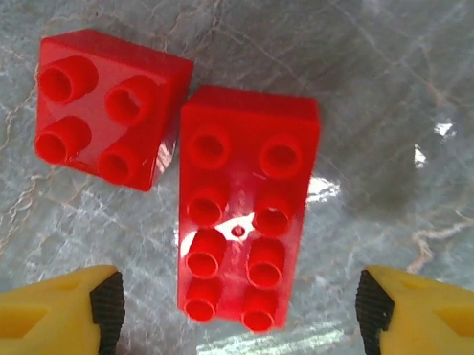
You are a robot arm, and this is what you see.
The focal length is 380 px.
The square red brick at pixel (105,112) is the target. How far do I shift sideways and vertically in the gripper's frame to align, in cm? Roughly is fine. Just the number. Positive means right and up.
[-3, 4]

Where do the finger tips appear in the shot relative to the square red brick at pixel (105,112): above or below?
below

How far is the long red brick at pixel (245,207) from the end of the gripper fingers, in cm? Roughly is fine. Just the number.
2

